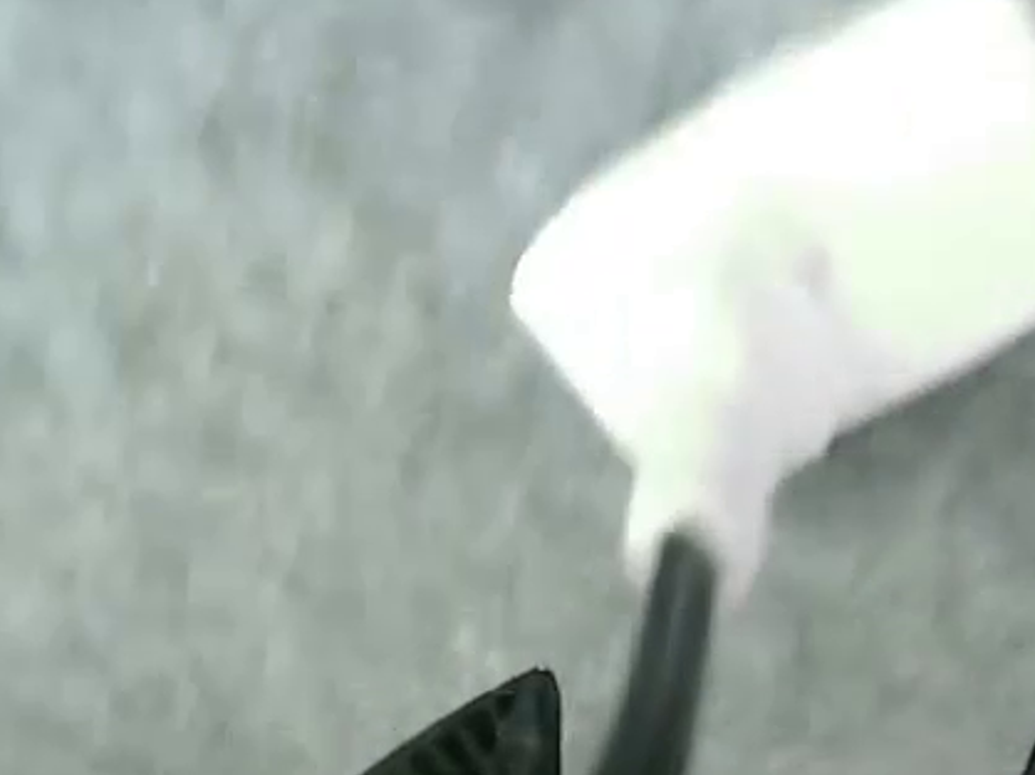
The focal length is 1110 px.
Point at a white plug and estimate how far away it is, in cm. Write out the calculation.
Pixel: (900, 196)
Endpoints: (733, 84), (973, 364)
Size in the image = sqrt((973 - 733)^2 + (364 - 84)^2) = 369 px
Real size: about 3.8 cm
Distance from the camera = focal length * real size / size in the image = 1110 * 3.8 / 369 = 11.4 cm
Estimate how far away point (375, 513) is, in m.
0.150
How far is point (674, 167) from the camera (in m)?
0.113
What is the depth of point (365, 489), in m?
0.147
